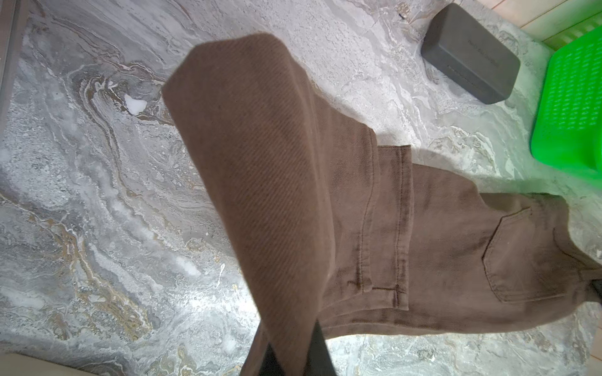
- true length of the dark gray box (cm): 16.2
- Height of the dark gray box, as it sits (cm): 3.3
